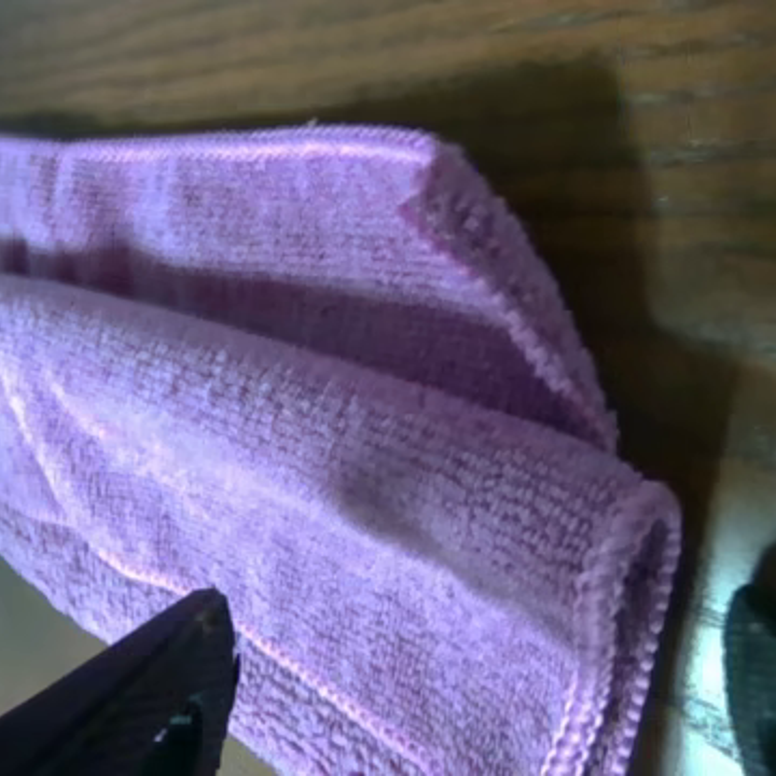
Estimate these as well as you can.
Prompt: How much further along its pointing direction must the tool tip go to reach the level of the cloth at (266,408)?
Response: 3.2 centimeters ahead.

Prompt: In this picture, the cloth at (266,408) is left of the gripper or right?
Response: Looks like left.

